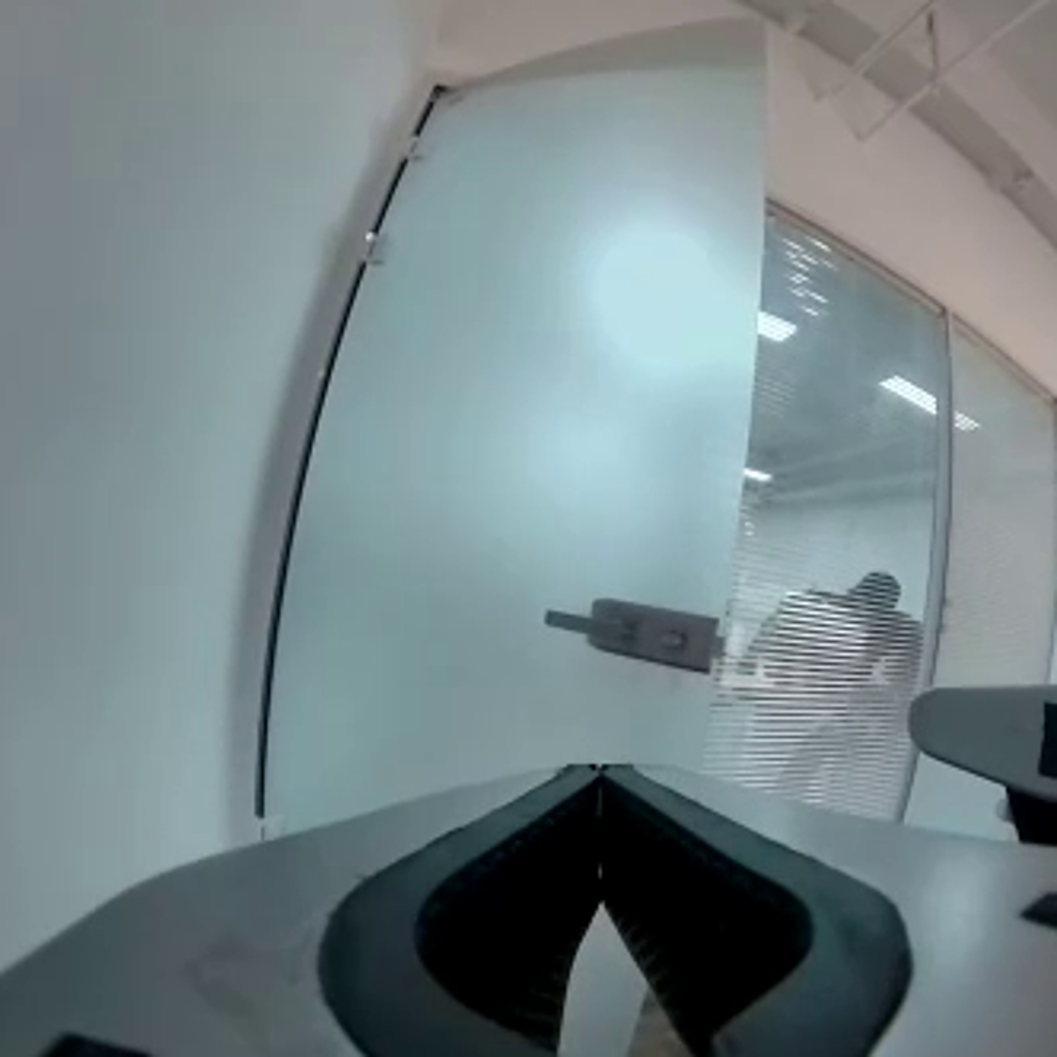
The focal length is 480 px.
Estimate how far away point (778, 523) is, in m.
1.32
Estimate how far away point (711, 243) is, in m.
0.68
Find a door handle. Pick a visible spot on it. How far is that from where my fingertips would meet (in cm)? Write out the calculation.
Where the fingertips would meet: pixel (617, 758), depth ≈ 11.0 cm
Door handle: pixel (676, 638), depth ≈ 62.7 cm
Ahead = object depth - fingertip depth = 62.7 - 11.0 = 51.7 cm
Right of the fingertips ≈ 11.5 cm
Down from the fingertips ≈ 8.2 cm
Distance = √(ahead² + right² + down²) = √(51.7² + 11.5² + 8.2²) = 53.6 cm
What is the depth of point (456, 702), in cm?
74.9
